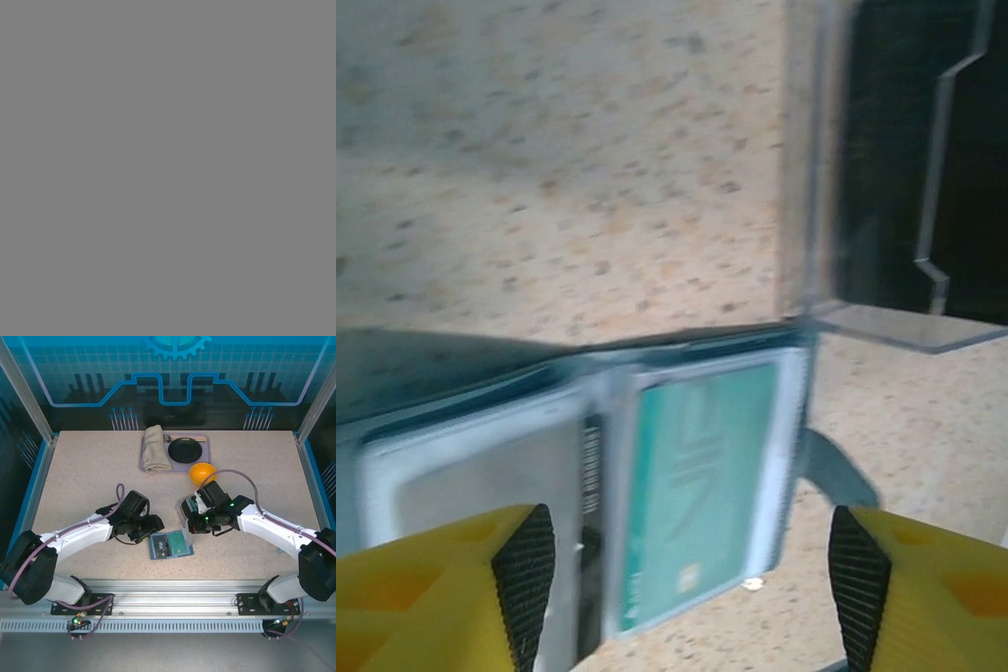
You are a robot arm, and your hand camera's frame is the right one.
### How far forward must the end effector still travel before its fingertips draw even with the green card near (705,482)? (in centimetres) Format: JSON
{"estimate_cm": 6.8}

